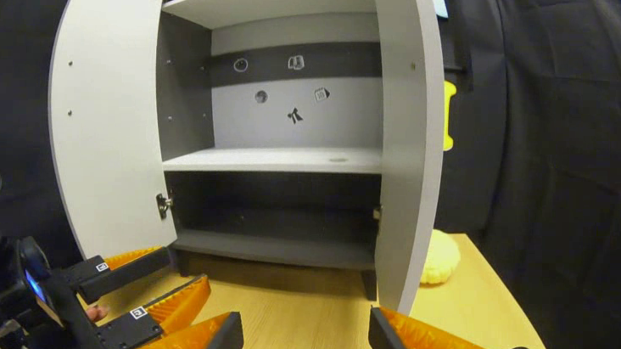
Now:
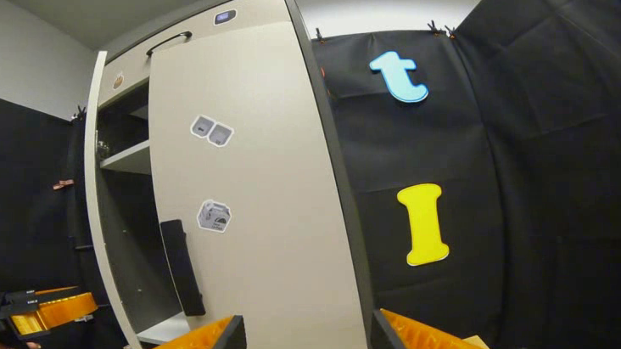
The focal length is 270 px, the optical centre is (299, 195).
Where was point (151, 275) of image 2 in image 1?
[186, 109]
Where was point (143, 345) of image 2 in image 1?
[167, 173]
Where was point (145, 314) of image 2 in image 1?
[174, 143]
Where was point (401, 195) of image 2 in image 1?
hidden
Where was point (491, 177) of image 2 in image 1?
[502, 98]
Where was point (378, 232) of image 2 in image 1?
hidden
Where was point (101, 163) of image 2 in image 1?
[163, 7]
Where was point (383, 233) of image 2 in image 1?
hidden
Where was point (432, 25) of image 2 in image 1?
out of view
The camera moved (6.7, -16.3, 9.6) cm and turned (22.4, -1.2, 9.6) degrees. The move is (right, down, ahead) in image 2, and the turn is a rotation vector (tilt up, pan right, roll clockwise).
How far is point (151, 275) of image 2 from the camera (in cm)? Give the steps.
Match in image 1: (186, 109)
Lens distortion: too large to triangulate
Depth ≈ 54.1 cm
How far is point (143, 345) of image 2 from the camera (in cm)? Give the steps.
Match in image 1: (167, 173)
Lens distortion: too large to triangulate
Depth ≈ 42.5 cm
